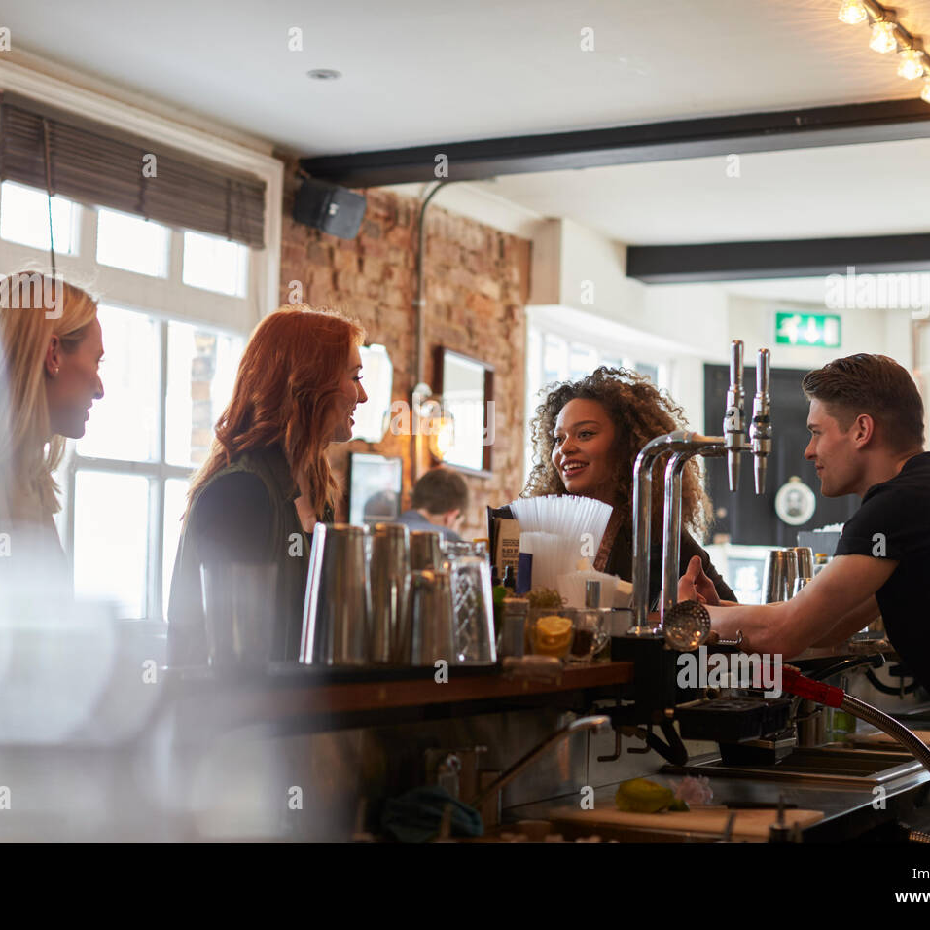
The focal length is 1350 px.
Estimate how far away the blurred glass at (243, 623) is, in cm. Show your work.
Opposite edges: (239, 563), (239, 671)
Actual size ≈ 13.7 cm
Apparent size = 671 − 563 = 108 px
Distance from the camera = focal length × actual size ÷ apparent size = 1350 × 13.7 ÷ 108 = 171.2 cm
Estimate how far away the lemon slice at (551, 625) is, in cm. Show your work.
Opposite edges: (534, 625), (571, 628)
Actual size ≈ 6.2 cm
Apparent size = √((571 − 534)² + (628 − 625)²) = 37 px
Distance from the camera = focal length × actual size ÷ apparent size = 1350 × 6.2 ÷ 37 = 226.2 cm
